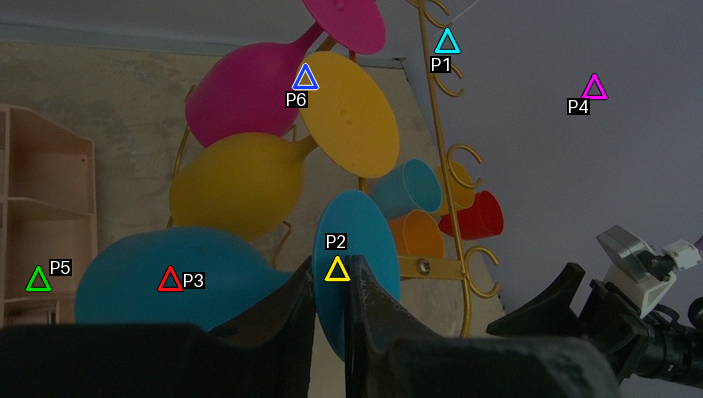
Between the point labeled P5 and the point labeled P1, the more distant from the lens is the point labeled P1.
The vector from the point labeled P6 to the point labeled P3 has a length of 11 cm.
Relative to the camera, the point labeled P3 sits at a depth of 15 cm.
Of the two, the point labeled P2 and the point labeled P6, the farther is the point labeled P6.
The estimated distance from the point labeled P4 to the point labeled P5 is 89 cm.
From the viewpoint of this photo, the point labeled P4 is 69 cm away.
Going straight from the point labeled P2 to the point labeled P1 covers 88 cm.
